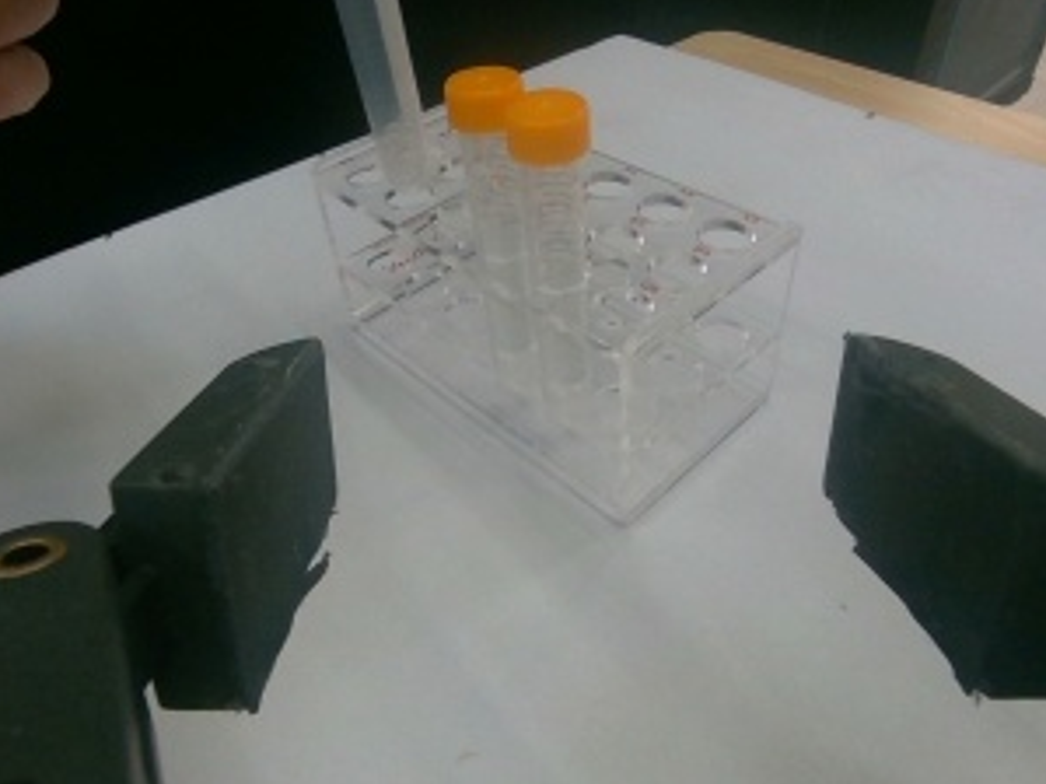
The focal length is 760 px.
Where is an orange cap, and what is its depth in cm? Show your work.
Position in the image: (550, 110)
Opposite edges: (509, 126), (589, 126)
Span in pixels = 589 - 509 = 80 px
Physical span ≈ 1.9 cm
Depth = focal length · physical span / span in pixels = 760 · 1.9 / 80 = 18.1 cm
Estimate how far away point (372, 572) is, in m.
0.236
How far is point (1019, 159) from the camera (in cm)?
42.5
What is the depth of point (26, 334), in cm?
33.7
